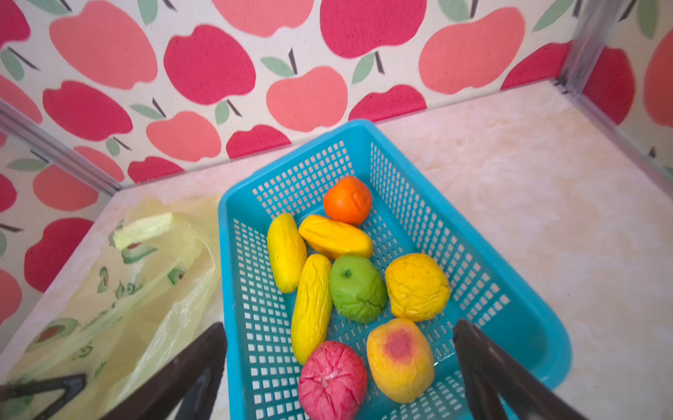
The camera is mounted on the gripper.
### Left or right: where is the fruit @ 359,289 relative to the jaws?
right

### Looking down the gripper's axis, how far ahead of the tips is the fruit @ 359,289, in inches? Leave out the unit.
5.2

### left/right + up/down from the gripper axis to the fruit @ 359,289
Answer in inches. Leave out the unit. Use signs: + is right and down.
(0.9, 4.3)

